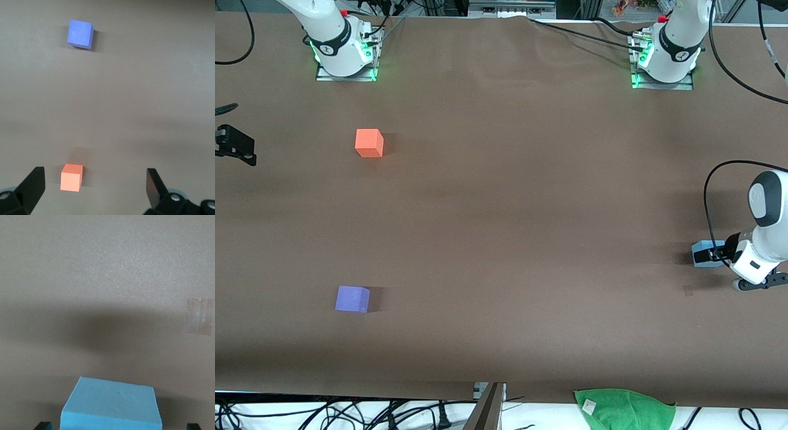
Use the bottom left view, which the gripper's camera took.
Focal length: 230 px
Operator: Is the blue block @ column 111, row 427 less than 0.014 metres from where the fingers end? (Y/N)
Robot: N
